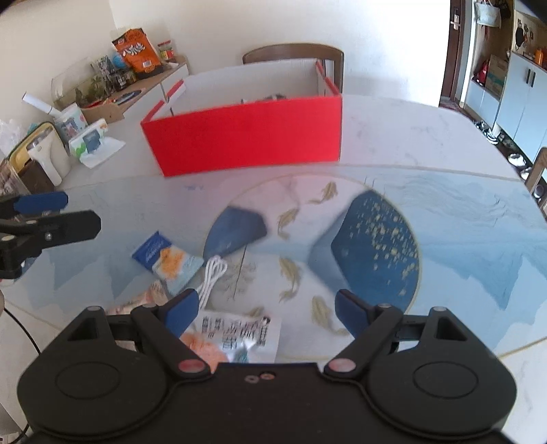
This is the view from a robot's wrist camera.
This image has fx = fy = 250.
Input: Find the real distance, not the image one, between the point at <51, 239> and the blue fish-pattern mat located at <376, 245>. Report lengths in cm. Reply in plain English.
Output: approx 29.1 centimeters
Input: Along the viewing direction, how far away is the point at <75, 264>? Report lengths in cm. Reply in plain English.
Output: Roughly 29.9 centimeters.
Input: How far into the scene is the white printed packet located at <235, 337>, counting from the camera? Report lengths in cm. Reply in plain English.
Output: The white printed packet located at <235, 337> sits about 20.3 centimeters away.
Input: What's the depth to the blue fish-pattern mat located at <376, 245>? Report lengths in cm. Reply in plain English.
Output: 26.3 centimeters from the camera.
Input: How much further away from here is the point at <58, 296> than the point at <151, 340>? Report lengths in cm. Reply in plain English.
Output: Estimated 19.9 centimeters.
